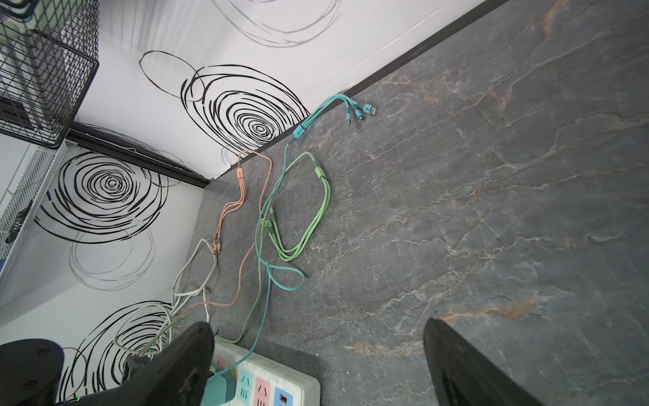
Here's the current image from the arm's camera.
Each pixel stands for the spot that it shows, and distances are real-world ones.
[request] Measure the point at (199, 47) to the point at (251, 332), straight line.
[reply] 0.457 m
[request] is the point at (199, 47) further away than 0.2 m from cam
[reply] Yes
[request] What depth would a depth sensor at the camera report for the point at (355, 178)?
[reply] 0.307 m
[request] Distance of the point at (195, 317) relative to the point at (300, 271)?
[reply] 0.395 m
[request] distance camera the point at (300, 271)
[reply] 0.331 m
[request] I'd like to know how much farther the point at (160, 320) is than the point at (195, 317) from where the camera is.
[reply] 0.168 m
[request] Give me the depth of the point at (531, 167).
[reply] 0.177 m
